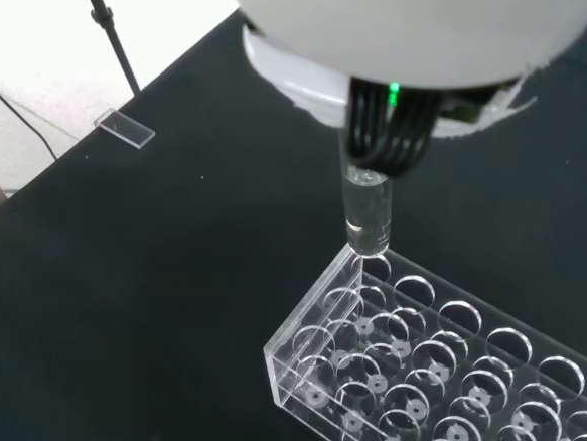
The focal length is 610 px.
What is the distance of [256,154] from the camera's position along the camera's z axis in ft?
1.445

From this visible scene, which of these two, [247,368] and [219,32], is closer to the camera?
[247,368]

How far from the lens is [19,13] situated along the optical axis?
5.842 feet

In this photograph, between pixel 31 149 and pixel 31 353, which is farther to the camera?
pixel 31 149

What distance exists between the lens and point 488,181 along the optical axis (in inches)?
16.49

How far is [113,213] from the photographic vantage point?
415 mm

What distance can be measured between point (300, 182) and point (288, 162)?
2.0cm

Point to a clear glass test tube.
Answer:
(368,210)

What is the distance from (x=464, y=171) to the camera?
0.424 meters

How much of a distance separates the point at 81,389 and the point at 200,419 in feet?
0.232

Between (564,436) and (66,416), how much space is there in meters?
0.261

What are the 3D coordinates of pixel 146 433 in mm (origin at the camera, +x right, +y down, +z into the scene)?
(-78, 113, 329)

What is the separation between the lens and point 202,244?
39.8 centimetres

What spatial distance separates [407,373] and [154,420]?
139 millimetres

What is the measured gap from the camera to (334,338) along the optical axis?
35.0 cm

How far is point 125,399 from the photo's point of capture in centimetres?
34.1

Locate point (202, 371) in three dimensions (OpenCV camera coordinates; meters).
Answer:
(-0.051, 0.085, 0.348)

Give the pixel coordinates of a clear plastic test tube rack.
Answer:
[444, 377]

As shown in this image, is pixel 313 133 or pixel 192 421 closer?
pixel 192 421
